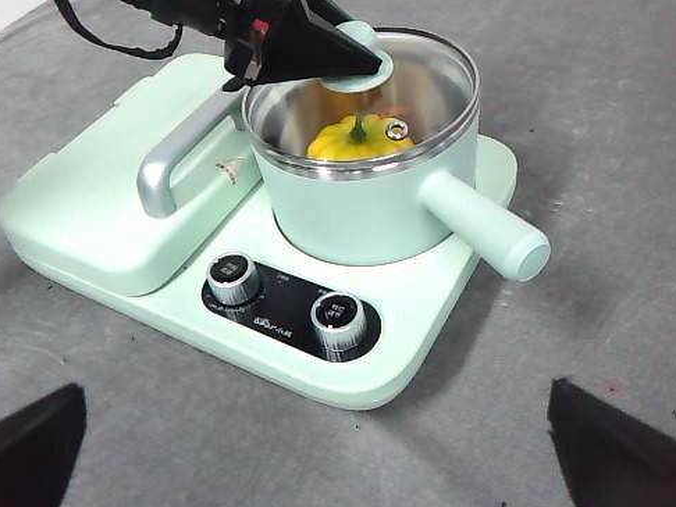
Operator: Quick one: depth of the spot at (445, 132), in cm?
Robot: about 38.0 centimeters
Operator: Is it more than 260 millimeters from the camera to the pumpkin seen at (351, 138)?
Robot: yep
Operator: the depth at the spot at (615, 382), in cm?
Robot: about 40.9 centimeters
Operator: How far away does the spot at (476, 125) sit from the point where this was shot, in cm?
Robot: about 40.6 centimeters
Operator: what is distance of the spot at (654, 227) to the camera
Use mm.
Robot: about 489 millimeters
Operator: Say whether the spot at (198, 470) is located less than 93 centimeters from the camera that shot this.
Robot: yep
